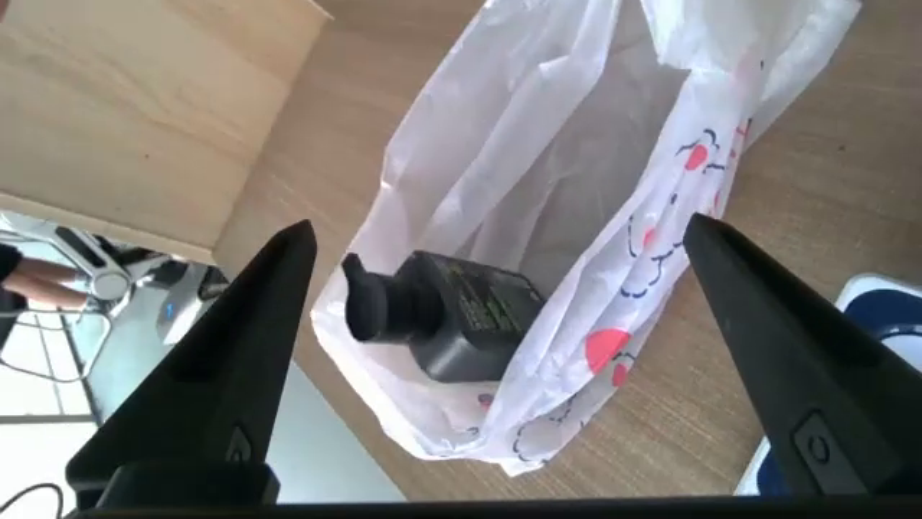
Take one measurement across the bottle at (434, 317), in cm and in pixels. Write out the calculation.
Actual size ≈ 5.4 cm
Opposite edges: (422, 368), (449, 259)
Apparent size = √((449 - 422)² + (368 - 259)²) = 112 px
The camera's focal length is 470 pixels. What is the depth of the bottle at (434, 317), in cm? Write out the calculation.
Distance = focal length × actual size / apparent size = 470 × 5.4 / 112 = 22.7 cm
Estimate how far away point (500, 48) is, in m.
0.33
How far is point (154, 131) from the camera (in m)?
0.50
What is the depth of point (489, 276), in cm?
26.1
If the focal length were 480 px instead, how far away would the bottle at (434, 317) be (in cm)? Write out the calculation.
Distance = focal length × actual size / apparent size = 480 × 5.4 / 112 = 23.1 cm
